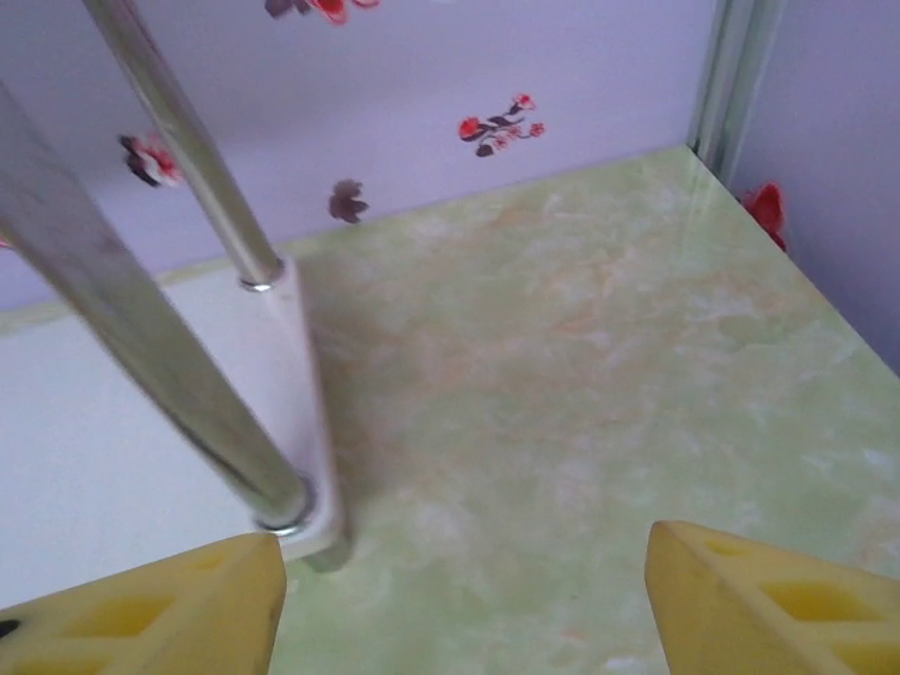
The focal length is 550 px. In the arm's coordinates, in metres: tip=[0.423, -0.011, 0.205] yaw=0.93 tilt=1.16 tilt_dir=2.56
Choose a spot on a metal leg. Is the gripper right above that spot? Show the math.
Metal leg: pixel (51, 221)
Going straight down, the gripper lands: below the picture
Gap right in the picture: about -0.084 m
Gap up in the picture: about 0.064 m
Picture right, in the arm's axes = (cos(yaw), sin(yaw)) = (cos(0.93), sin(0.93)) = (0.598, 0.802)
Picture up, in the arm's axes = (-sin(yaw), cos(yaw)) = (-0.802, 0.598)
Move = gap right * picture right + gap up * picture up = -0.084 * (0.598, 0.802) + 0.064 * (-0.802, 0.598) = (-0.102, -0.029) m
Target = tip + move = (0.423, -0.011) + (-0.102, -0.029) = (0.321, -0.040) m
Distance to move = sqrt((-0.102)^2 + (-0.029)^2) = 0.106 m
Lined up (within 0.02 m)? 0.106 >= 0.02, so no
